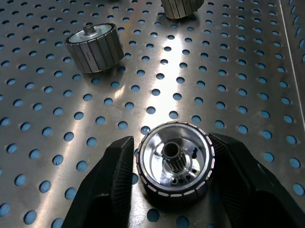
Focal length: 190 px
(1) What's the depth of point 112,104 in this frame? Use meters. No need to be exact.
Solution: It's 0.13 meters away.
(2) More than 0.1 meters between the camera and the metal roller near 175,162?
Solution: no
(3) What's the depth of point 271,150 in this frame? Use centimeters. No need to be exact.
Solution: 11 centimeters or so.
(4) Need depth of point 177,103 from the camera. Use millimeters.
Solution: Somewhere near 132 millimeters.
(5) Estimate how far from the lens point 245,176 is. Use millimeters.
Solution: Its depth is about 65 millimeters.
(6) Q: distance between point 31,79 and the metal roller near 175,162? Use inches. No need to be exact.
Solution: Close to 5 inches.
